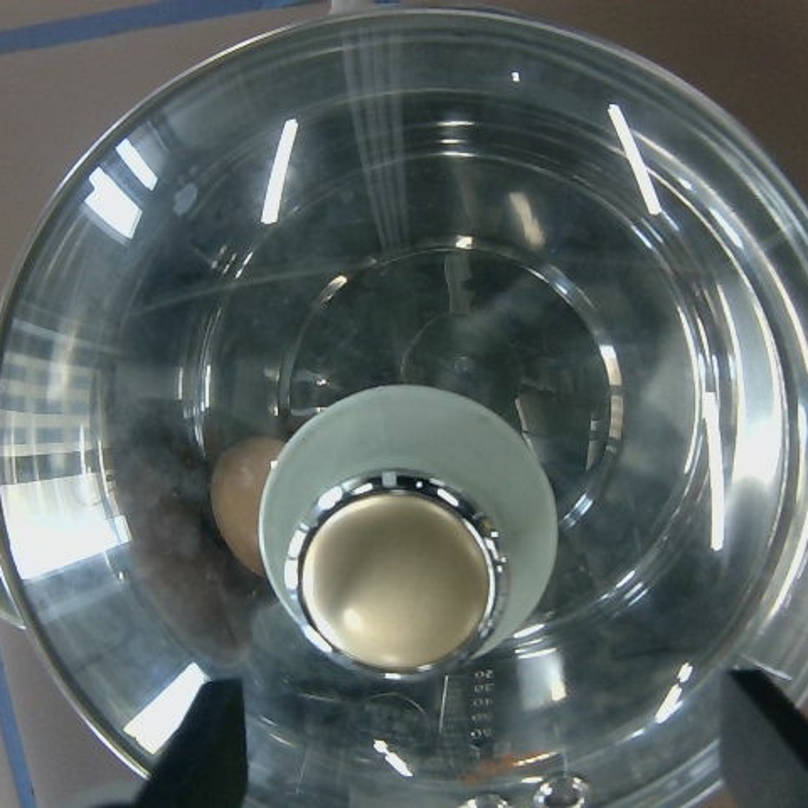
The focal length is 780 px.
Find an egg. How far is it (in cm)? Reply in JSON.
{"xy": [243, 467], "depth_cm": 28.1}
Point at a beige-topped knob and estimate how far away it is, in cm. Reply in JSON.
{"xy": [398, 588], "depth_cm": 14.9}
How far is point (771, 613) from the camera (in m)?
0.22
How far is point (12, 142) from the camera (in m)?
0.34
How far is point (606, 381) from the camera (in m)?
0.30
